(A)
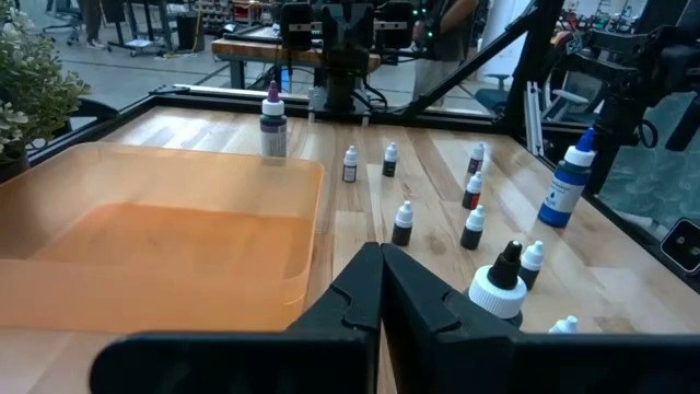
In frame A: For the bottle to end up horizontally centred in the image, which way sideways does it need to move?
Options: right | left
left
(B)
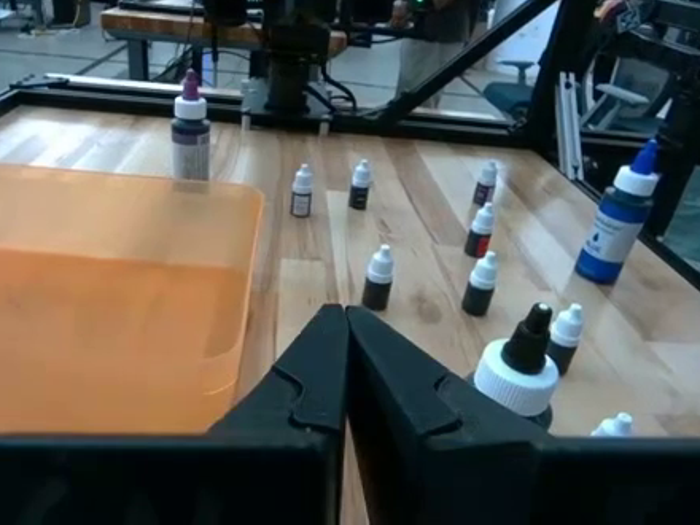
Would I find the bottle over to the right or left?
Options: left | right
right
